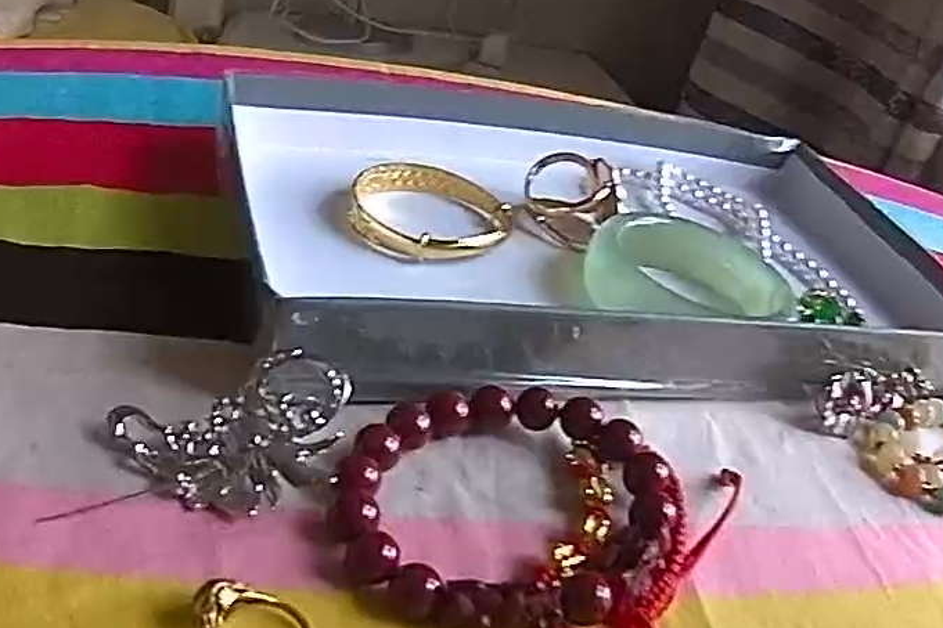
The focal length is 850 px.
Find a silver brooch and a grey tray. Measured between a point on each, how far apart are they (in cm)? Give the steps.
Silver brooch: at (220, 459), depth ~ 19.2 cm
Grey tray: at (398, 347), depth ~ 21.3 cm
Gap across the image ~ 4.9 cm
Depth gap = 21.3 - 19.2 = 2.1 cm
Straight-line distance = sqrt(gap across the image**2 + depth gap**2) = sqrt(4.9**2 + 2.1**2) = 5.3 cm
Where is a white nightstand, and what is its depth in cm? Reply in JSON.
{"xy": [543, 67], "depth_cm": 102.5}
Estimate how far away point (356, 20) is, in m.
1.00
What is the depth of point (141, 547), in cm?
17.7
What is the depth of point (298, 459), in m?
0.19
